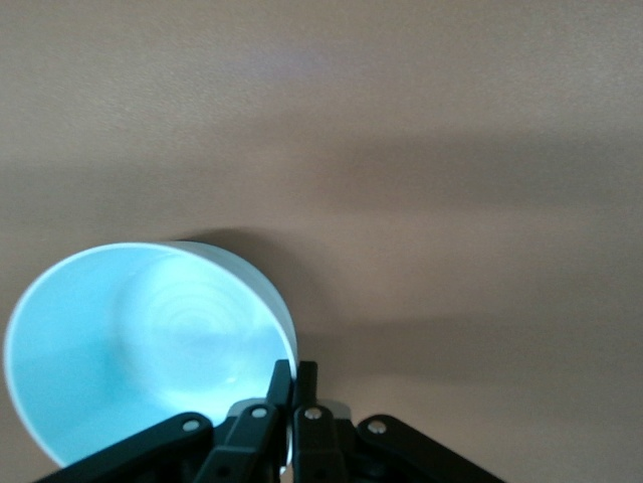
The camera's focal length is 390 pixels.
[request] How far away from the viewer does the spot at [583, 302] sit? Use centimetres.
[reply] 17.1 cm.
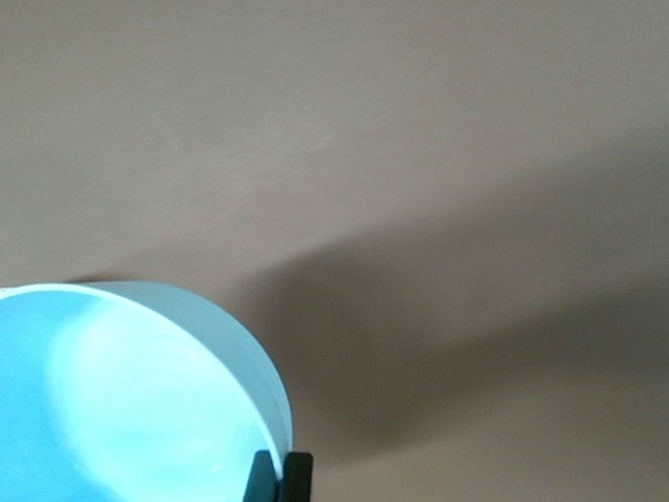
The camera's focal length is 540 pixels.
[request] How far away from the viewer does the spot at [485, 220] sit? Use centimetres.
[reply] 27.3 cm.
